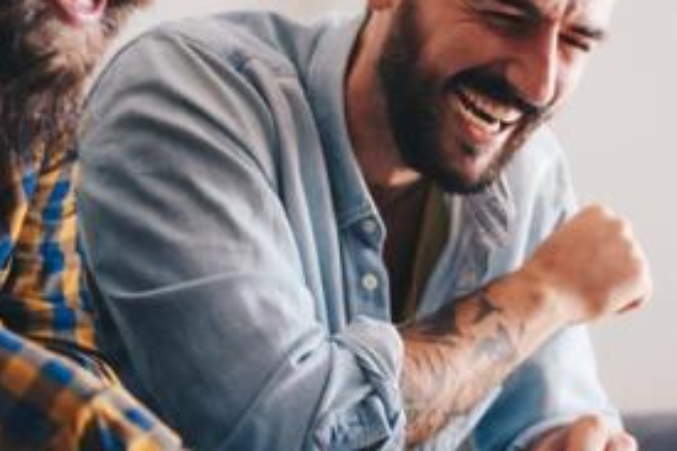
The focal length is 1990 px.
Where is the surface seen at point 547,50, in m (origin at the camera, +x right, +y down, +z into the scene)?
(0.19, -0.16, 1.83)

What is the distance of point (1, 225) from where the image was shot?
1.44 meters

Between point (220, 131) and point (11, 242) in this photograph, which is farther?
point (220, 131)

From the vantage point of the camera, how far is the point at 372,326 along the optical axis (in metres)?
1.64

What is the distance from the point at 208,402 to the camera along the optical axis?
5.28 feet

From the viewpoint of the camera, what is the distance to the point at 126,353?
5.46 ft

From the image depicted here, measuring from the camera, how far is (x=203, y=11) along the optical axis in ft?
11.1

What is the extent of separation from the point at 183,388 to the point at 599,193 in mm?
2037

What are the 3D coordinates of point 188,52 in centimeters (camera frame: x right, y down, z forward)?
(-13, -15, 178)

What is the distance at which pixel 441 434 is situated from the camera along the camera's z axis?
176cm

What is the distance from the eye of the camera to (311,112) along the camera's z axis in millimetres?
1819

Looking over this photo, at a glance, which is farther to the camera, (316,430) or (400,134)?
(400,134)

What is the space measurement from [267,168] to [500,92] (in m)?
0.26

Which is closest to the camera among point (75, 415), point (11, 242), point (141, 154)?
point (75, 415)

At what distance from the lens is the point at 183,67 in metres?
1.76

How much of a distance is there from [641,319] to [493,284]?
1.77 meters

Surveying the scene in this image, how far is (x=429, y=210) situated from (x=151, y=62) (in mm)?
312

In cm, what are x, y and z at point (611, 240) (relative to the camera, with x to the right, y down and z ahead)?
(25, 1, 177)

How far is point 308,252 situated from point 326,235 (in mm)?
31

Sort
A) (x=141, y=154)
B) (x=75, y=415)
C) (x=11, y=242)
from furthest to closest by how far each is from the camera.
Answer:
(x=141, y=154) → (x=11, y=242) → (x=75, y=415)

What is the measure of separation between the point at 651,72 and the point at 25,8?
2.25 meters

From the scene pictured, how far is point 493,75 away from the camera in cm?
185

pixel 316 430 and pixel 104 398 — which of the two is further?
pixel 316 430
